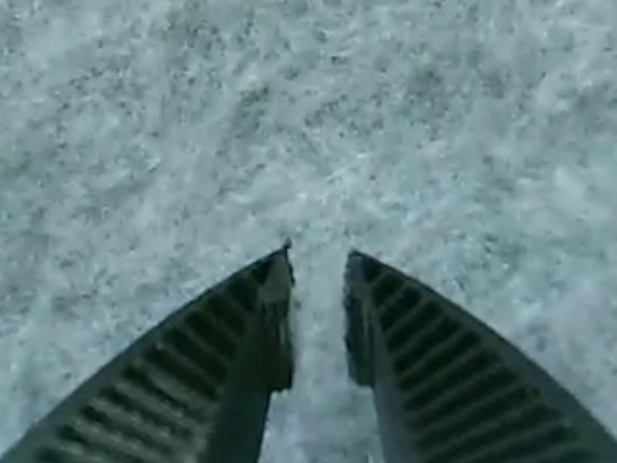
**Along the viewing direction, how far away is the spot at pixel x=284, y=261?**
Roughly 12.9 centimeters

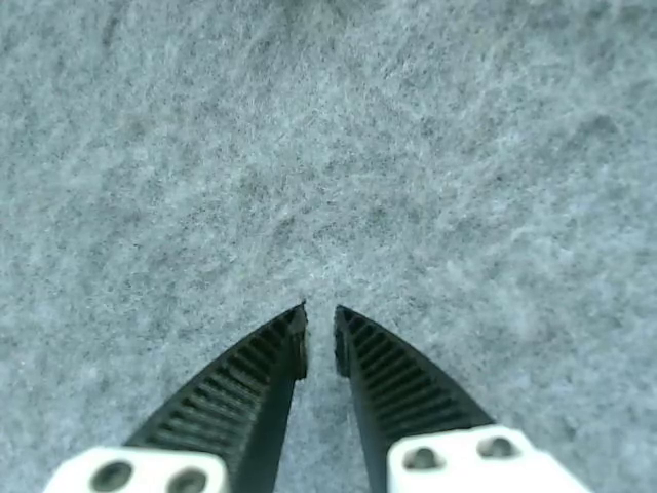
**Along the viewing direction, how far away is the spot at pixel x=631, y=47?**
Roughly 11.7 centimeters

